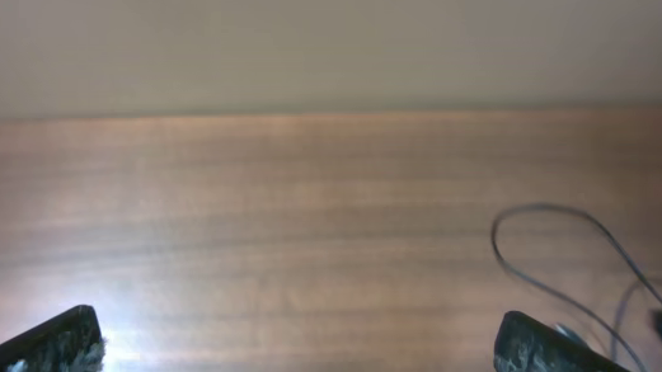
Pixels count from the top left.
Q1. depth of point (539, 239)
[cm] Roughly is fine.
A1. 57 cm

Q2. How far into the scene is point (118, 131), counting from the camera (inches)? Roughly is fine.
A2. 25 in

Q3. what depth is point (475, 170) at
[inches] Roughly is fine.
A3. 25 in

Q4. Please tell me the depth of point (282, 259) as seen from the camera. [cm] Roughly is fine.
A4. 54 cm

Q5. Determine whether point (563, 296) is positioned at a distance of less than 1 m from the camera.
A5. yes

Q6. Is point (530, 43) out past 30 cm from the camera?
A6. yes

